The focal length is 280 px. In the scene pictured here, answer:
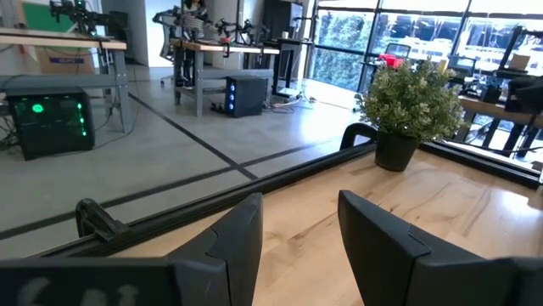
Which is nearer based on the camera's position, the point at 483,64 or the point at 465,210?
the point at 465,210

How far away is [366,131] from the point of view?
687 millimetres

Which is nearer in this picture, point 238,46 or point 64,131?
point 64,131

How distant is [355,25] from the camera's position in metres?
4.836

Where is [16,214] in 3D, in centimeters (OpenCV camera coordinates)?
(-147.8, 33.6, 156.1)

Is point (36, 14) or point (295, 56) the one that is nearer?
point (36, 14)

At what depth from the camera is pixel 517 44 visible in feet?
10.402

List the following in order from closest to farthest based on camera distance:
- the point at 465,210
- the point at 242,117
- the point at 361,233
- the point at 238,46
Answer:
the point at 361,233, the point at 465,210, the point at 238,46, the point at 242,117

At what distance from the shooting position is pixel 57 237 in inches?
56.84

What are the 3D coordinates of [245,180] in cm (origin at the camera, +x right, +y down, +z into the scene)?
(-24.0, 20.7, 230.6)

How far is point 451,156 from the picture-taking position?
681 millimetres

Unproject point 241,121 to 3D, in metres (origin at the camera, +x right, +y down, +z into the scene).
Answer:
(-0.451, -0.463, 3.776)

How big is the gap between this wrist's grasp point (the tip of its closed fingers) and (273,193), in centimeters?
33.7

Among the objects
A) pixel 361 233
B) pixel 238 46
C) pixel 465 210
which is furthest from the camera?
pixel 238 46

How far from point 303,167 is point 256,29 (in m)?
4.565

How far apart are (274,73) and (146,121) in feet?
7.823

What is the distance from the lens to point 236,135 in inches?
129.00

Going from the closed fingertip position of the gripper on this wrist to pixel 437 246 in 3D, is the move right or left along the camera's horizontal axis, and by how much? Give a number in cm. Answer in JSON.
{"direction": "right", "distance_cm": 2.7}

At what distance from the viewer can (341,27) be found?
4.981 metres

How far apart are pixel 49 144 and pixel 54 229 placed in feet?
3.437

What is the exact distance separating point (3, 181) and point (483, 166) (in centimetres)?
260.7

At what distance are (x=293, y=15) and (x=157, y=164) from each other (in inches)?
151.18

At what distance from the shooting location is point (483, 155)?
2.267ft

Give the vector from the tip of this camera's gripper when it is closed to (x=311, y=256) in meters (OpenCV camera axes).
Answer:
(0.034, 0.100, 0.217)

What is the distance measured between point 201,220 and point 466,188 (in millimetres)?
510

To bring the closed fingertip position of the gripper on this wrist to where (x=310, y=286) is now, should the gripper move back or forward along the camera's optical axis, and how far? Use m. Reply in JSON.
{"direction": "forward", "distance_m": 0.177}

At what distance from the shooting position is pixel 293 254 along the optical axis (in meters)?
0.326
